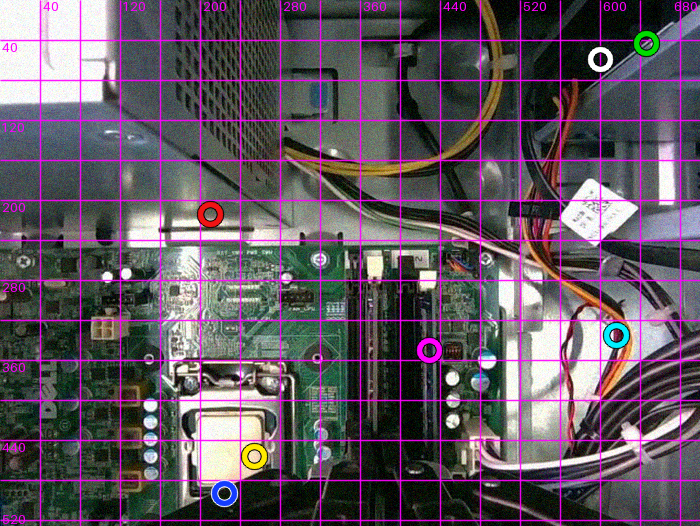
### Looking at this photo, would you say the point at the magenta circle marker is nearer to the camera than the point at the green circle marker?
No.

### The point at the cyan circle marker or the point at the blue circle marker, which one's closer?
The point at the blue circle marker.

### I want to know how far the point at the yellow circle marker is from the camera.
7.3 inches.

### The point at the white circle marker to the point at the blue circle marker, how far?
6.3 inches.

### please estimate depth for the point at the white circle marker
5.2 inches.

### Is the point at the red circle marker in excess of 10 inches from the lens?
No.

